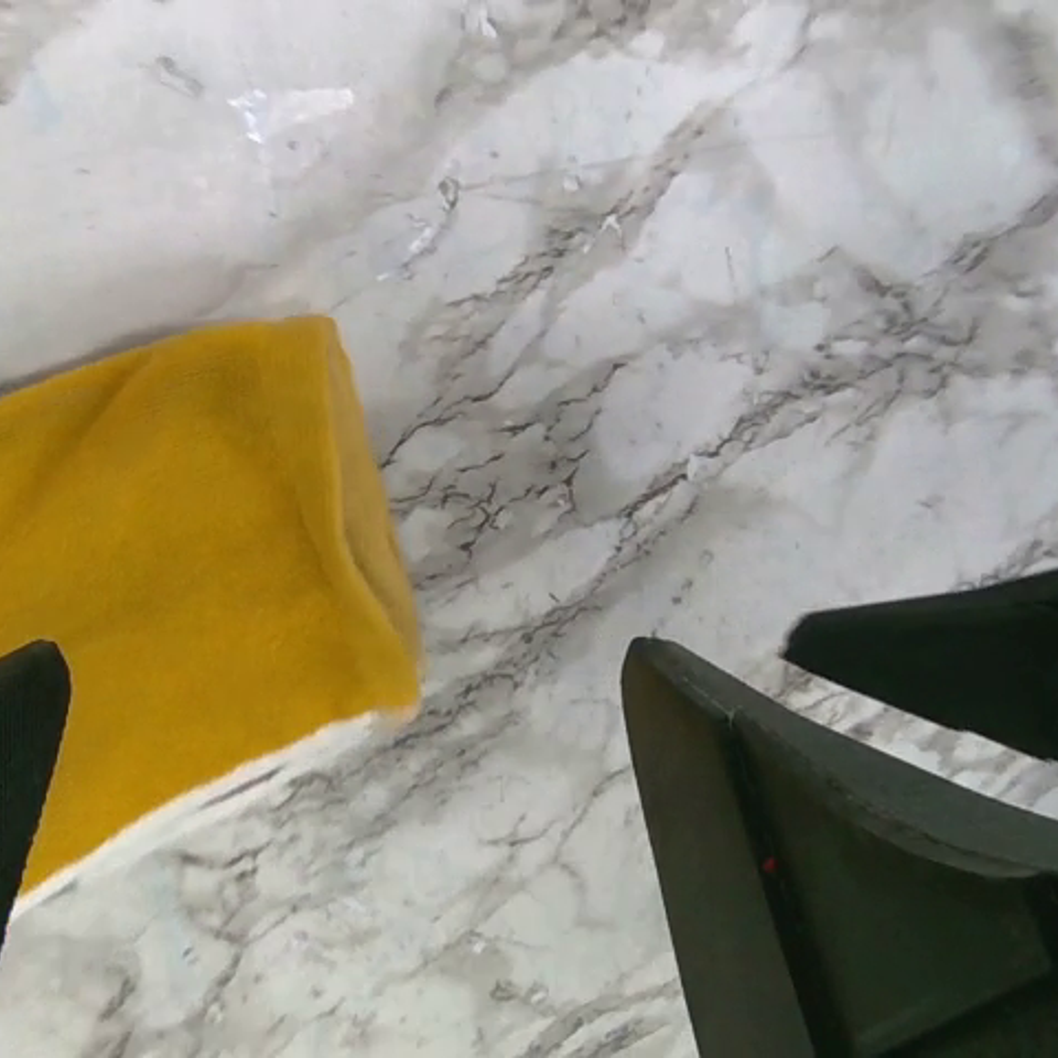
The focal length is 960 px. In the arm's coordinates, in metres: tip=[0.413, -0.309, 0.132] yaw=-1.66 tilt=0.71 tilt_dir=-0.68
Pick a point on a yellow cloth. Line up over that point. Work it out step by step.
Yellow cloth: pixel (131, 516)
Where the gripper would land: (175, 500)
Offset right in the image ≈ -0.012 m
Offset up in the image ≈ -0.003 m
Image right, in the arm's axes = (cos(yaw), sin(yaw)) = (cos(-1.66), sin(-1.66)) = (-0.089, -0.996)
Image up, in the arm's axes = (-sin(yaw), cos(yaw)) = (0.996, -0.089)
Move = offset right × image right + offset up × image up = -0.012 × (-0.089, -0.996) + (-0.003) × (0.996, -0.089) = (-0.002, 0.012) m
Target = tip + move = (0.413, -0.309) + (-0.002, 0.012) = (0.411, -0.297) m
Length of the move = √((-0.002)² + 0.012²) = 0.012 m
Already lined up (within 0.02 m)? 0.012 < 0.02, so yes
